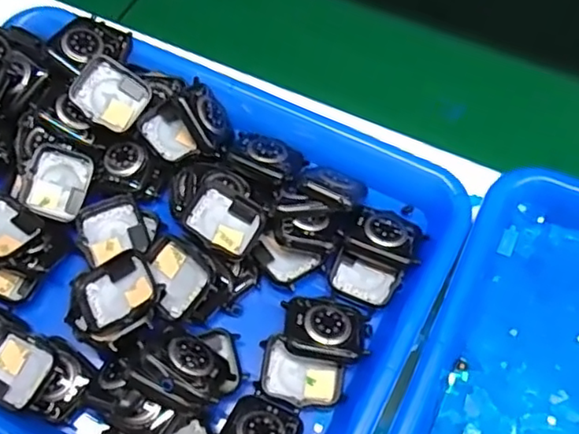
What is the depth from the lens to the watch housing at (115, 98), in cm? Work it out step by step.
Edges: (80, 72), (139, 116)
True size parallel to the image plane ~ 4.5 cm
Size in pixels = sqrt((139 - 80)**2 + (116 - 72)**2) = 74 px
Focal length ~ 610 px
Depth = focal length * true size / size in pixels = 610 * 4.5 / 74 = 37.1 cm
